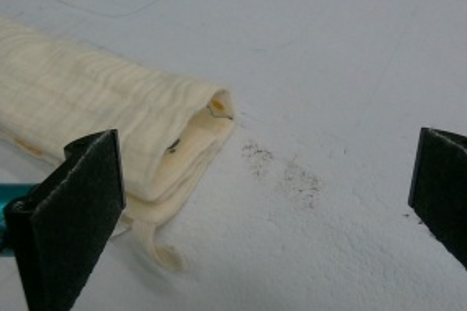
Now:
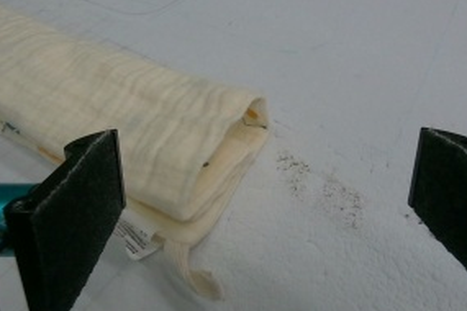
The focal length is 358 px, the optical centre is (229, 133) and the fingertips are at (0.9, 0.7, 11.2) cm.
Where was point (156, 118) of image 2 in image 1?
[126, 109]
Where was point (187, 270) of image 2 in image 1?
[152, 246]
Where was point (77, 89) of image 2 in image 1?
[53, 84]
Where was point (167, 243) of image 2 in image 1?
[135, 223]
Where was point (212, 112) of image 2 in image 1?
[178, 102]
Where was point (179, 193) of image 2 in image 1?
[144, 175]
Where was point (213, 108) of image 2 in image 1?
[179, 99]
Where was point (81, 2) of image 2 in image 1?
[60, 5]
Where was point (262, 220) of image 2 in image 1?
[226, 202]
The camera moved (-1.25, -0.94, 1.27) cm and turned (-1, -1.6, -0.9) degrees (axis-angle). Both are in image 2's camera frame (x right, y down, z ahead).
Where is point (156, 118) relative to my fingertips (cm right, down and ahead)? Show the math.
Match in image 1: (126, 109)
Lens distortion: small
Without the rotation = (126, 109) rotated by (1, 1.6, 0.9) degrees = (137, 101)
Disparity in x = 137 - 156 = -19 px
Pixels from centre = 137 - 229 = -92 px
Depth = (focal length × move right - pixels from centre × move ahead) / disparity = (358 × (-1.25) - (-92) × 1.27) / (-19) = (-447.5 - (-116.84)) / (-19) = -330.66 / (-19) = 17.4 cm
Right of the camera = (x - centre x) × depth / focal length = (156 - 229) × 17.4 / 358 = -3.5 cm
Down from the camera = (y - centre y) × depth / focal length = (118 - 133) × 17.4 / 358 = -0.7 cm
From the fingertips = (right, down, depth) - fingertips = (-3.5, -0.7, 17.4) - (0.9, 0.7, 11.2) = (-4.4, -1.4, 6.2) cm
Would closing now pinch that exact spot? no
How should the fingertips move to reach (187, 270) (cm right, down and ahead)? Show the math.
Match in image 1: (152, 246)
Lens distortion: small
Without the rotation = (152, 246) rotated by (1, 1.6, 0.9) degrees = (161, 237)
Disparity in y = 237 - 270 = -33 px
Pixels from centre = 237 - 133 = 104 px
Depth = (focal length × move down - pixels from centre × move ahead) / disparity = (358 × (-0.94) - 104 × 1.27) / (-33) = (-336.52 - 132.08) / (-33) = -468.6 / (-33) = 14.2 cm
Right of the camera = (x - centre x) × depth / focal length = (187 - 229) × 14.2 / 358 = -1.7 cm
Down from the camera = (y - centre y) × depth / focal length = (270 - 133) × 14.2 / 358 = 5.4 cm
From the fingertips = (right, down, depth) - fingertips = (-1.7, 5.4, 14.2) - (0.9, 0.7, 11.2) = (-2.6, 4.7, 3.0) cm
Would closing now pinch that exact spot? no
